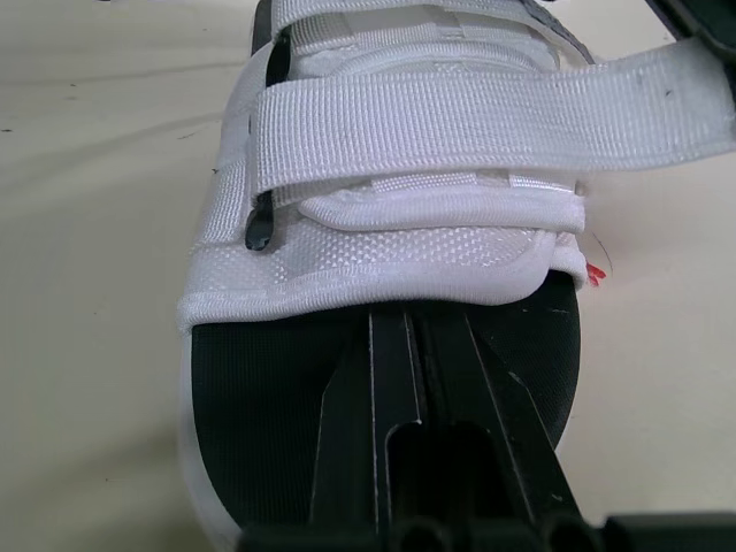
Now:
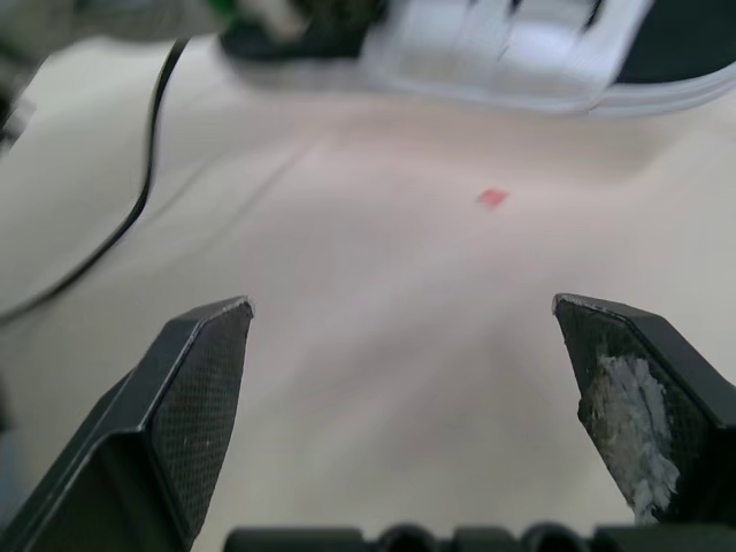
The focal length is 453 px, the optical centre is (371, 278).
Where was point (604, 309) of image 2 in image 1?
on the gripper
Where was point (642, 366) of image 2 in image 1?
on the gripper
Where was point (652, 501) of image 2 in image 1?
on the gripper
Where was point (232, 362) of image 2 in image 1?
on the gripper
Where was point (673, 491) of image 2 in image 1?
on the gripper
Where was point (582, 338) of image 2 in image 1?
on the gripper
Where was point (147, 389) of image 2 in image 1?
on the gripper
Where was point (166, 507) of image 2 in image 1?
on the gripper
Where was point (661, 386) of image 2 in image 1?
on the gripper
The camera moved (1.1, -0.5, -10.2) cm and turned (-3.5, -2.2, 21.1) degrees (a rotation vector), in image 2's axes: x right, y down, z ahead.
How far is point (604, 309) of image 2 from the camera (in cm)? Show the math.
Same point in image 1: it moves with the camera, so can't triangulate
Estimated depth ≈ 8.3 cm
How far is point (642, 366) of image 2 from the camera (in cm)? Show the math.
Same point in image 1: it moves with the camera, so can't triangulate
Estimated depth ≈ 7.1 cm
